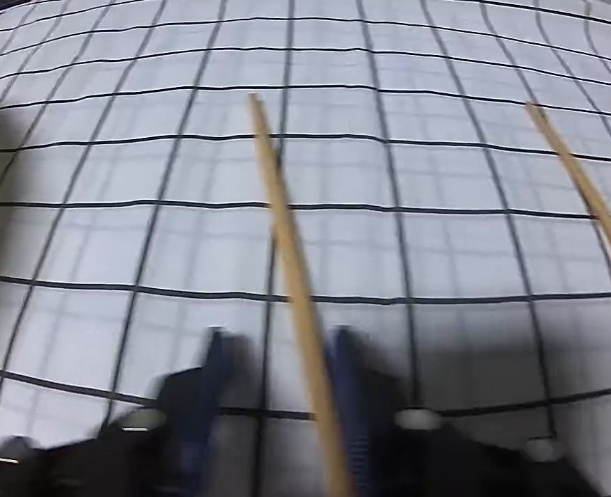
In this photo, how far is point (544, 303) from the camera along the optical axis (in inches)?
5.48

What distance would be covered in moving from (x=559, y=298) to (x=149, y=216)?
16.2 cm

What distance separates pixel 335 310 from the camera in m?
0.14

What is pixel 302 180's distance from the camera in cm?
16.9

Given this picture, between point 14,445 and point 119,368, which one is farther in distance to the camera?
point 119,368

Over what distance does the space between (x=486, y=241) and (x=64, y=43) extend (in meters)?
0.29

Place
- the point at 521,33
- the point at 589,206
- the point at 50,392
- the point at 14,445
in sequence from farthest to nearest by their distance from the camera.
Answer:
1. the point at 521,33
2. the point at 589,206
3. the point at 50,392
4. the point at 14,445

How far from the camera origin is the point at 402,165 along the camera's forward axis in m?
0.17

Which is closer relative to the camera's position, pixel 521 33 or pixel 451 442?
pixel 451 442

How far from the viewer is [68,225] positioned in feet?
0.52

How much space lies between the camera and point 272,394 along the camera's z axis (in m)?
0.12

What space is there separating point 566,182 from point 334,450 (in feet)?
0.51

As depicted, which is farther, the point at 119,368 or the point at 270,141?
the point at 270,141

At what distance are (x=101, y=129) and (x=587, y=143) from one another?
255 millimetres

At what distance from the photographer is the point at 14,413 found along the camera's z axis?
112 mm

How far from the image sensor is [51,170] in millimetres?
175

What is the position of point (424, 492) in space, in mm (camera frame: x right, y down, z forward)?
(21, 42, 63)

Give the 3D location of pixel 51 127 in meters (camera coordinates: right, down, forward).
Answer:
(-0.135, -0.064, 0.193)

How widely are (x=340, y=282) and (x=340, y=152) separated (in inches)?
2.46

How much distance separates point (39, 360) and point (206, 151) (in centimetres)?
11.0

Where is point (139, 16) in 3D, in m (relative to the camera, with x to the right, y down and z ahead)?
(-0.116, -0.164, 0.253)

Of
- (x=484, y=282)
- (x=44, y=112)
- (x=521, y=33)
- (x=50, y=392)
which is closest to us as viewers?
(x=50, y=392)

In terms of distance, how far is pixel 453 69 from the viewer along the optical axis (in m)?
0.22
